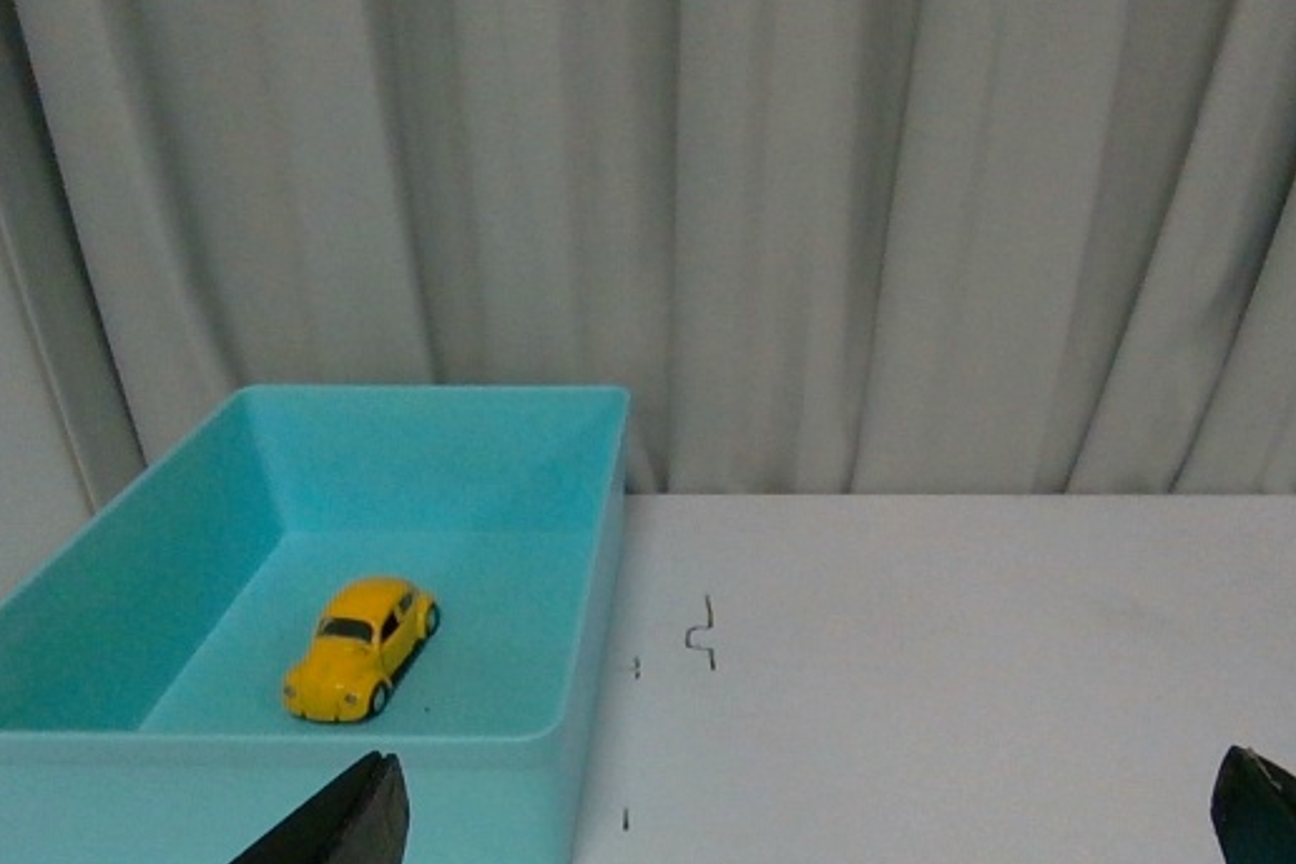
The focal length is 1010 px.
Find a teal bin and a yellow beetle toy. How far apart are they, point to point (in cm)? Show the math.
Teal bin: pixel (503, 799), depth ~ 34.3 cm
Yellow beetle toy: pixel (360, 651), depth ~ 47.5 cm
Gap in the image plane ~ 10.1 cm
Depth gap = 47.5 - 34.3 = 13.2 cm
Straight-line distance = sqrt(gap in the image plane**2 + depth gap**2) = sqrt(10.1**2 + 13.2**2) = 16.6 cm
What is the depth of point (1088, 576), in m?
0.617
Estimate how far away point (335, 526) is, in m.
0.632
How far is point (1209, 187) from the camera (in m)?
0.559
